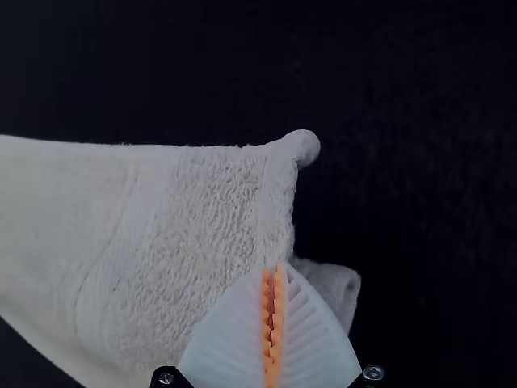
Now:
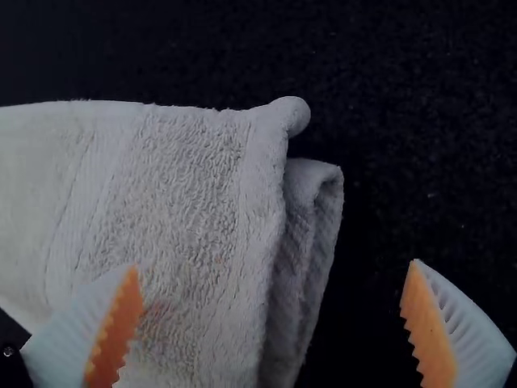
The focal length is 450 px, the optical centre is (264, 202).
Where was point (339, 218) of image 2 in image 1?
[351, 316]
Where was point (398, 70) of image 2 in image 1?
[405, 197]
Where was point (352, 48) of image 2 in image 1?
[369, 173]
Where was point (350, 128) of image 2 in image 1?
[364, 244]
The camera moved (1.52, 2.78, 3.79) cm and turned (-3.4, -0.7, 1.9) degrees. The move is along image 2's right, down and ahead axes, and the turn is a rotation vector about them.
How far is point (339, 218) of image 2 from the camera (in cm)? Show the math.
Match in image 1: (351, 316)
Lens distortion: too large to triangulate
Depth ≈ 12.6 cm
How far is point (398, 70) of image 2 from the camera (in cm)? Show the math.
Match in image 1: (405, 197)
Lens distortion: too large to triangulate
Depth ≈ 13.1 cm
